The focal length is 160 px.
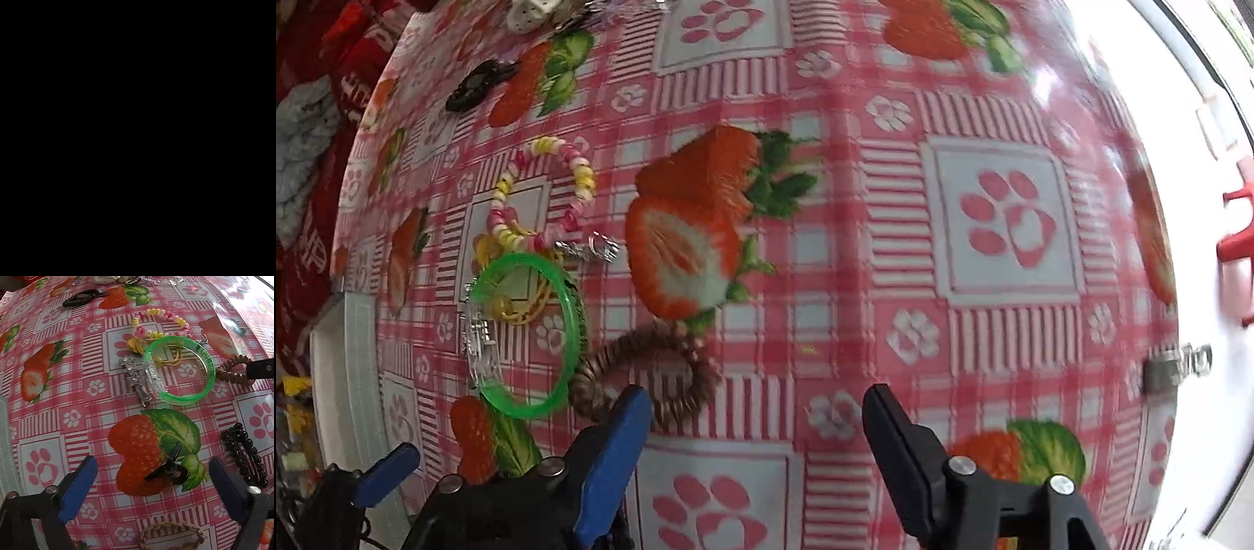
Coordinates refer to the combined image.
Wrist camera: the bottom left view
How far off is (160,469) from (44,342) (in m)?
0.233

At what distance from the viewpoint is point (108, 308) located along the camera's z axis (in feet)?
0.656

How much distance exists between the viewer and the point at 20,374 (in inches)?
7.08

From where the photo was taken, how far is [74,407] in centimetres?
15.8

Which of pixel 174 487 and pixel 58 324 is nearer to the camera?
pixel 174 487

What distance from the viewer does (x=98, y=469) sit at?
139 millimetres

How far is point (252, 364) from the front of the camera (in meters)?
0.121

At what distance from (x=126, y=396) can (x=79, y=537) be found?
0.159 m

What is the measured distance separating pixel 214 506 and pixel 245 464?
52 millimetres

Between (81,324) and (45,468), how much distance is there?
196 mm

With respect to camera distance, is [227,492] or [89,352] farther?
[89,352]

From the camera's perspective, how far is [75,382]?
166 millimetres

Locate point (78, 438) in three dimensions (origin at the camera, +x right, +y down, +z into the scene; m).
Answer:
(-0.059, 0.025, 0.149)

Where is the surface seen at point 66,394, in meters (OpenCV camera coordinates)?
(-0.079, -0.020, 0.162)

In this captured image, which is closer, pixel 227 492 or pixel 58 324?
pixel 227 492

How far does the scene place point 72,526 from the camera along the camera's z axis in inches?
4.85

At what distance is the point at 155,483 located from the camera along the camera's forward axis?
13.2cm
